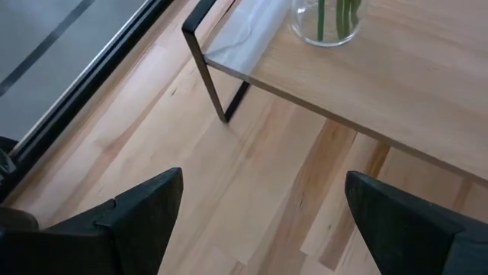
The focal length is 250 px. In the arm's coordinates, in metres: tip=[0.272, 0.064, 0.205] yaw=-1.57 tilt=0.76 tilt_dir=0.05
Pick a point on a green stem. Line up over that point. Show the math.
Green stem: at (321, 22)
Spot straight below the gripper: (263, 222)
Error right in the picture ≈ 0.048 m
Error up in the picture ≈ 0.136 m
Picture right, in the arm's axes = (cos(yaw), sin(yaw)) = (cos(-1.57), sin(-1.57)) = (0.001, -1.000)
Picture up, in the arm's axes = (-sin(yaw), cos(yaw)) = (1.000, 0.001)
Move = error right · picture right + error up · picture up = 0.048 · (0.001, -1.000) + 0.136 · (1.000, 0.001) = (0.136, -0.048) m
Goal = tip + move = (0.272, 0.064) + (0.136, -0.048) = (0.408, 0.016) m
Distance to move = √(0.136² + (-0.048)²) = 0.144 m
Lined up before moving (within 0.02 m)? 0.144 ≥ 0.02, so no
